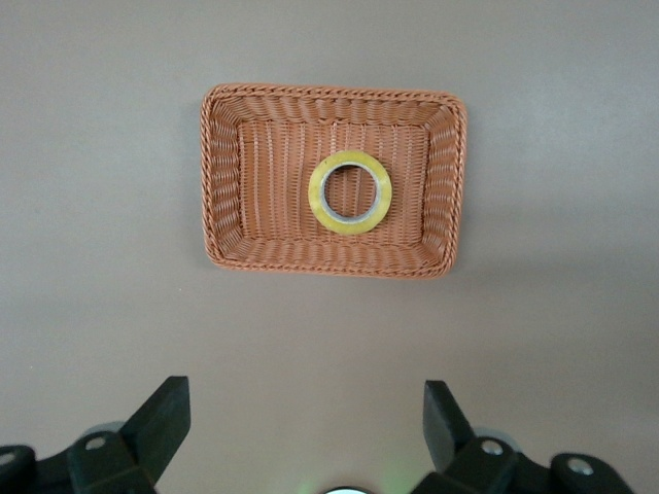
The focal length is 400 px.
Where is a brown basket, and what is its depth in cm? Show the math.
Position in the image: (266, 134)
Edges: (201, 175), (462, 186)
Apparent size = sqrt((462 - 201)^2 + (186 - 175)^2) = 261 px
True size ≈ 34.7 cm
Depth = focal length * true size / apparent size = 400 * 34.7 / 261 = 53.2 cm
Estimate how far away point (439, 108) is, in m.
0.520
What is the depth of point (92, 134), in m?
0.586
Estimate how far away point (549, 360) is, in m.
0.626
